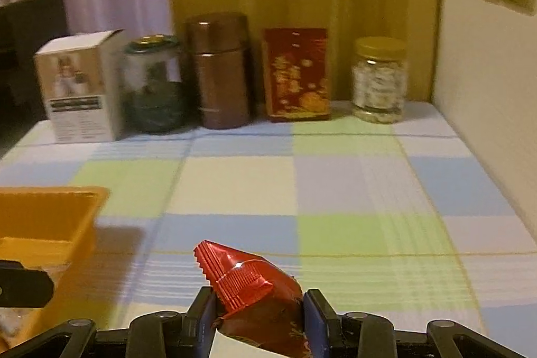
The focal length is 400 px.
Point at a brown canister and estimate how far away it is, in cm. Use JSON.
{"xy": [218, 38], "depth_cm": 60.3}
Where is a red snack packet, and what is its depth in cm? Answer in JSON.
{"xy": [262, 301], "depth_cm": 12.6}
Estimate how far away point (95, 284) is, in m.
0.394
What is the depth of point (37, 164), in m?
0.625
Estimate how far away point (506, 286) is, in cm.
34.5
